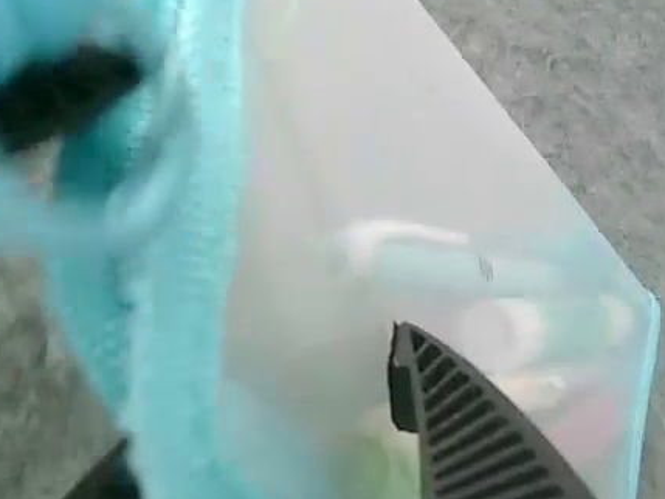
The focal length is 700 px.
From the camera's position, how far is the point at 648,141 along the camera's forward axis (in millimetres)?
288

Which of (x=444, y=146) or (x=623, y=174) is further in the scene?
(x=623, y=174)

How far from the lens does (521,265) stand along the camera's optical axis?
0.229 metres

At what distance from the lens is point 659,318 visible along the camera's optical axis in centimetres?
25.7

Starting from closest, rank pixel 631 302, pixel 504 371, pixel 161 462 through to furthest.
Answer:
pixel 161 462 → pixel 504 371 → pixel 631 302

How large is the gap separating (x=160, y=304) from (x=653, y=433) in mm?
205

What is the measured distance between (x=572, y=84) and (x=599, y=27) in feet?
0.123

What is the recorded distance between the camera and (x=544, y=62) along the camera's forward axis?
29.4cm

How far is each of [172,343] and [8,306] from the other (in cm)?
13.9

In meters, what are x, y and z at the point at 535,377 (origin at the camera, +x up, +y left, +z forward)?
(-0.041, -0.064, 0.218)

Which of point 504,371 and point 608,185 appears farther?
point 608,185

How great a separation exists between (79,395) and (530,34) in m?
0.227

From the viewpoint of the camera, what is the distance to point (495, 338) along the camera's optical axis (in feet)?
0.703

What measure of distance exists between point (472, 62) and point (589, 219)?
8.1 centimetres

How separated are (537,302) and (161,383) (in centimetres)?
15.7

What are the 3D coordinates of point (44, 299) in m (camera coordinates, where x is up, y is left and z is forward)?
(-0.015, 0.086, 0.220)

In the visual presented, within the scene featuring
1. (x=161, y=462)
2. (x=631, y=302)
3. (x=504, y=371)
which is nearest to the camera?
(x=161, y=462)

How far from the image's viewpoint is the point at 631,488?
0.229m

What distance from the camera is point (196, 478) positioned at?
96mm

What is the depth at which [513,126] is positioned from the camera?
27.8cm

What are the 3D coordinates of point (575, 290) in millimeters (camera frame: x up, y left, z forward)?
(-14, -83, 234)

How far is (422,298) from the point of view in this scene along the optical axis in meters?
0.205

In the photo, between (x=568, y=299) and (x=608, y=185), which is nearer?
(x=568, y=299)
